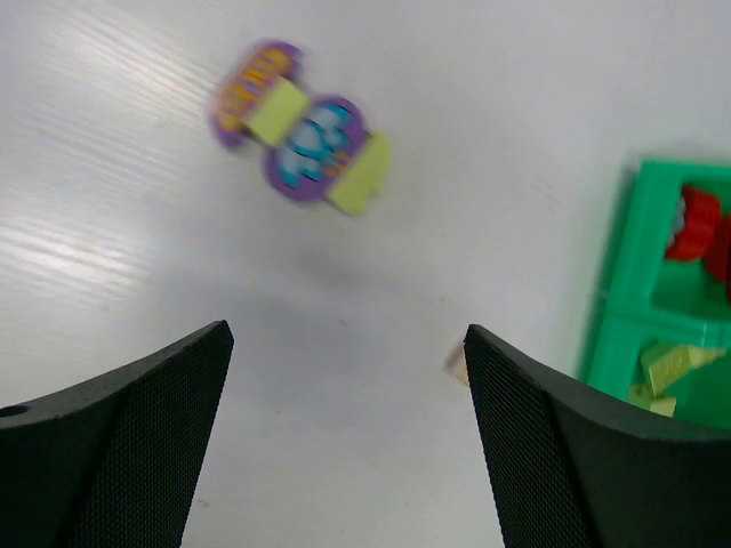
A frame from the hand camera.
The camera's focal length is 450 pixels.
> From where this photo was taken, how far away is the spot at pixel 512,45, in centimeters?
about 30.0 centimeters
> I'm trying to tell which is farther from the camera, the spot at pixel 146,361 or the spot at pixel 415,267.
the spot at pixel 415,267
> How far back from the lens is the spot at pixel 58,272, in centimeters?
about 24.7 centimeters
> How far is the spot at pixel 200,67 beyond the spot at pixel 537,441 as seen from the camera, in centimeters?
about 15.6 centimeters
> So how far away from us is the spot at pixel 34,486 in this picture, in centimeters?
about 6.3 centimeters
